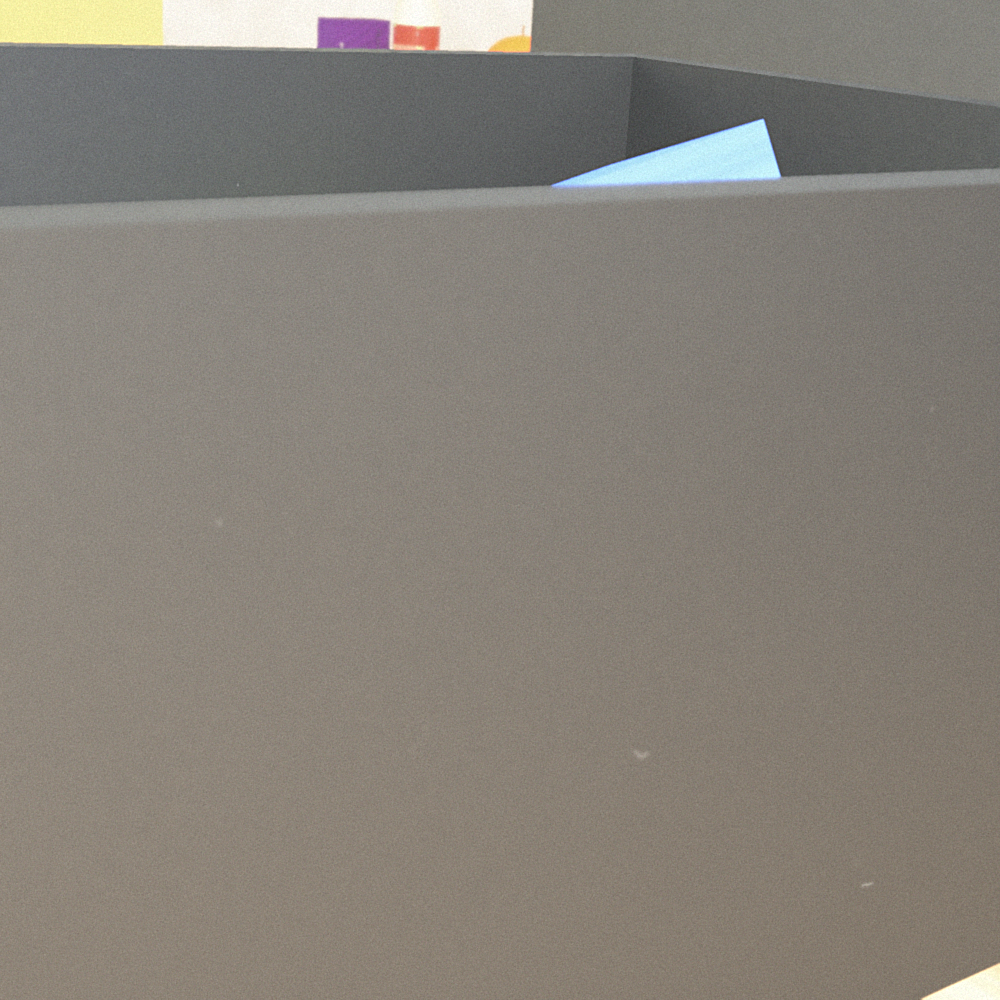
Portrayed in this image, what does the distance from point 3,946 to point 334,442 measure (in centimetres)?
5.5

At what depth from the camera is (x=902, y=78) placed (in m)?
0.59

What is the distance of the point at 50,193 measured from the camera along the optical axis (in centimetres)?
32.7

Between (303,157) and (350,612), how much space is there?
0.21m

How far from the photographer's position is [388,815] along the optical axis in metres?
0.17

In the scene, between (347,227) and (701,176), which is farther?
(701,176)

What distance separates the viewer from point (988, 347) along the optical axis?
207mm

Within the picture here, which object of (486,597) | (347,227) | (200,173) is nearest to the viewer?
(347,227)

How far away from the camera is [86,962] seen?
0.16 meters

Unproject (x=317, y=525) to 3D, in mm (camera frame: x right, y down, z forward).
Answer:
(-17, 2, 156)

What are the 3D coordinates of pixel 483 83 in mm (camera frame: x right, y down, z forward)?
(-4, -95, 377)

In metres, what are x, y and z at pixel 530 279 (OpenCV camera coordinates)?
(0.003, -0.022, 0.162)

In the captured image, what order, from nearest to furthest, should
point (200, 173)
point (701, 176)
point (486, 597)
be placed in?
point (486, 597)
point (701, 176)
point (200, 173)

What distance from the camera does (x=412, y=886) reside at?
0.581 ft

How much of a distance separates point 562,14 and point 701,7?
0.276ft

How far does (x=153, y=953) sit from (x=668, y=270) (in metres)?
0.09

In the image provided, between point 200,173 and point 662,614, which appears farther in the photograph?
point 200,173

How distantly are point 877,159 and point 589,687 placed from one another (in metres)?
0.20

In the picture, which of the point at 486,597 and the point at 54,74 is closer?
the point at 486,597

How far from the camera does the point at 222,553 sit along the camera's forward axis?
0.15 meters

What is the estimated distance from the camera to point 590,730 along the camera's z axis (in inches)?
7.32

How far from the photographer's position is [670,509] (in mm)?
183

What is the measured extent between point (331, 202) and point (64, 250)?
1.13 inches
